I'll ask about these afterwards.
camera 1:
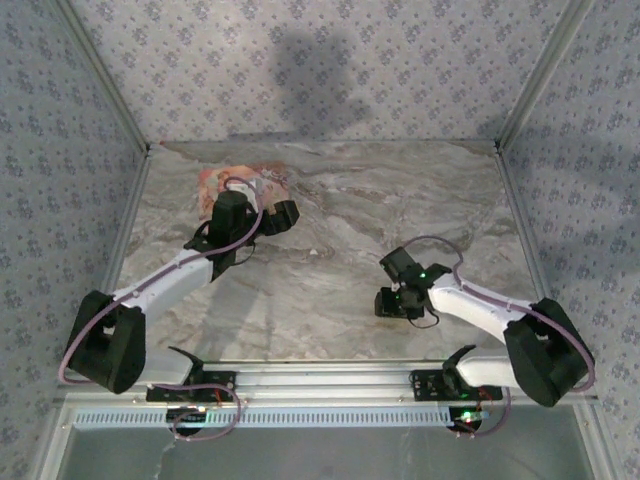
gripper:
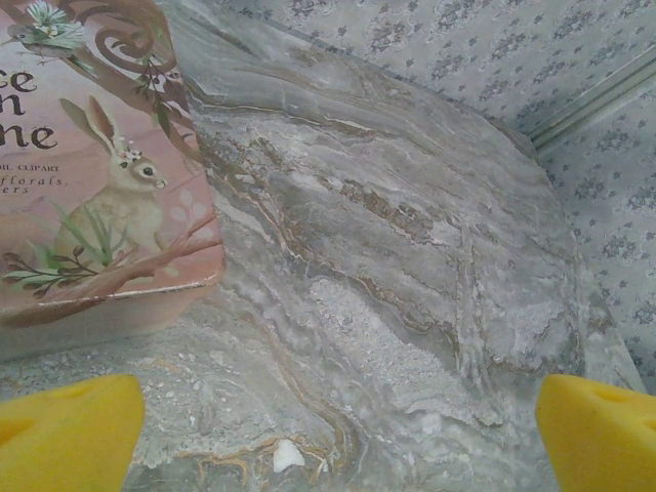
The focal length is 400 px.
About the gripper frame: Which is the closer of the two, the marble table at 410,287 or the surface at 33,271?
The surface at 33,271.
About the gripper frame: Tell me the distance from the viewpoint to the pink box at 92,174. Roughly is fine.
7 inches.
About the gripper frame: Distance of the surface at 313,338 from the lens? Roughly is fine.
12 inches.
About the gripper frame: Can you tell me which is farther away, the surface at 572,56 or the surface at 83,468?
The surface at 572,56.
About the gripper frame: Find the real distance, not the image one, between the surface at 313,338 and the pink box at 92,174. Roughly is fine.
7 inches.
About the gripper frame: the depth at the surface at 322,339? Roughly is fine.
12 inches.
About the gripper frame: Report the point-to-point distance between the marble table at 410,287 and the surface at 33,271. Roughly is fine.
12 inches.
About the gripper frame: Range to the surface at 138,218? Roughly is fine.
7 inches.
